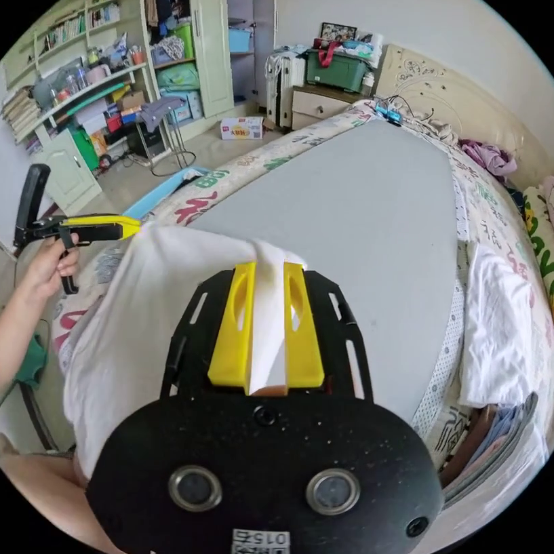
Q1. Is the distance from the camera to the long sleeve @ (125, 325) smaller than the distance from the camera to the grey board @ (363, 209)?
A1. yes

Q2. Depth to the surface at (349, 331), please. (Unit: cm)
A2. Around 7.7cm.

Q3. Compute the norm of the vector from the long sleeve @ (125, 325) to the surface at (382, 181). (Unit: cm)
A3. Around 54.9cm.

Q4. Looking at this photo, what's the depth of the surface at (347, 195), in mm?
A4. Close to 331mm.

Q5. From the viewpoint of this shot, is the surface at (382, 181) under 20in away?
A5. yes

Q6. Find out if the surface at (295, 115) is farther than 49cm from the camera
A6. yes

